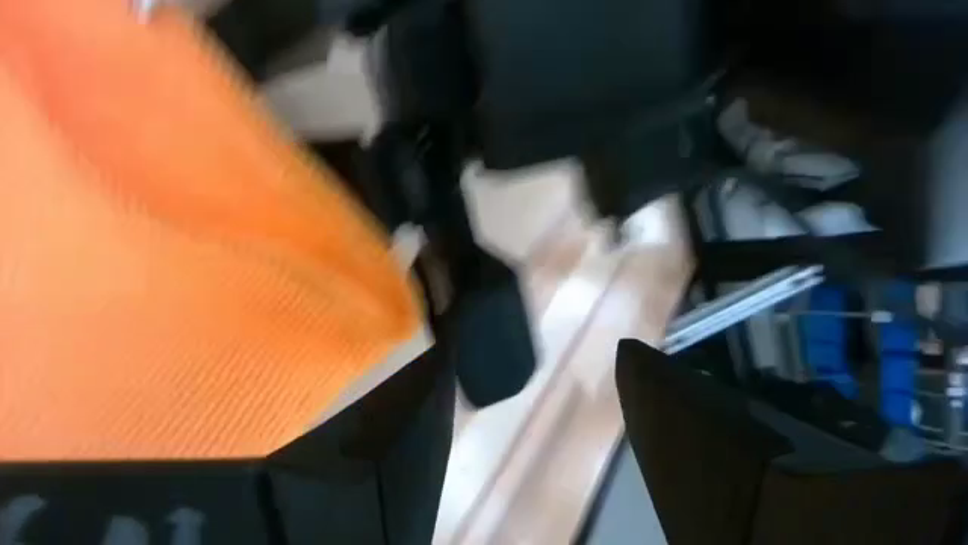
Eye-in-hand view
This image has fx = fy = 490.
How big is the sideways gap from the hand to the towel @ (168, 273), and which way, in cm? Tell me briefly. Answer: 9.3 cm to the left or so.
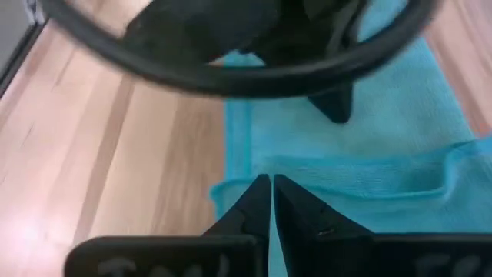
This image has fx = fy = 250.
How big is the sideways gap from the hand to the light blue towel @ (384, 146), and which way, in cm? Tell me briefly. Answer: 7.7 cm to the right or so.
